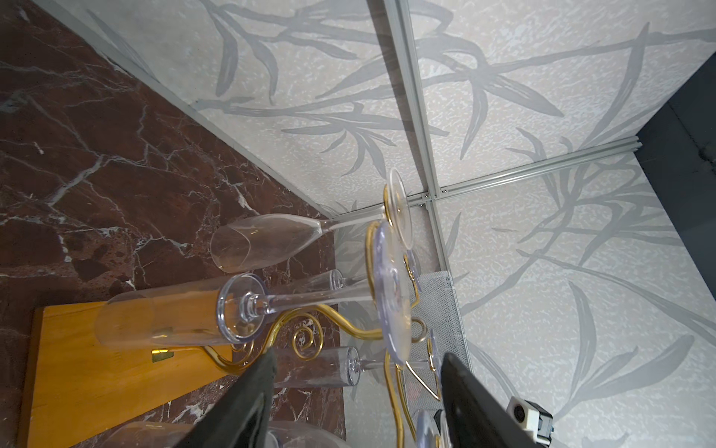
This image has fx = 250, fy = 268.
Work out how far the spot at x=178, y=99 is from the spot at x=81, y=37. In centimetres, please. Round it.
14 centimetres.
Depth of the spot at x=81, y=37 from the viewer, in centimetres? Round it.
32 centimetres.
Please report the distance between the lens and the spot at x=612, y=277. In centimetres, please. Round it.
67 centimetres.
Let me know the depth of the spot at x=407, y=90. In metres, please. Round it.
0.45 metres.
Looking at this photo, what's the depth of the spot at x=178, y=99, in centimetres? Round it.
45 centimetres.
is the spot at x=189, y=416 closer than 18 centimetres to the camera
No.
